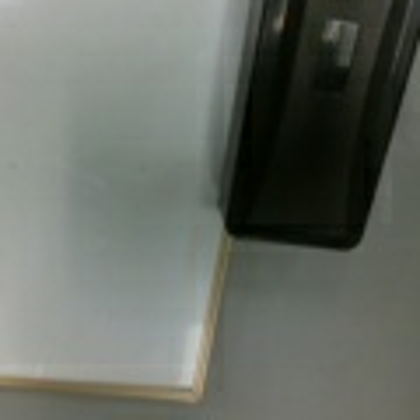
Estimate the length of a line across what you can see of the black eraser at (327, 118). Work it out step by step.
Physical size ≈ 4.7 cm
Opposite edges: (245, 100), (389, 132)
Size in pixels = √((389 − 245)² + (132 − 100)²) = 148 px
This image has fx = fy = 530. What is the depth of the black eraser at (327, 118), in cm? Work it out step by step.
Depth = focal length × physical size ÷ size in pixels = 530 × 4.7 ÷ 148 = 16.8 cm
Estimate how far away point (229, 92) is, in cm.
18.9
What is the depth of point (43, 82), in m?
0.184
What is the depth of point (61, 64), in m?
0.182
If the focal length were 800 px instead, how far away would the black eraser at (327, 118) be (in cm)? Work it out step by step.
Depth = focal length × physical size ÷ size in pixels = 800 × 4.7 ÷ 148 = 25.4 cm
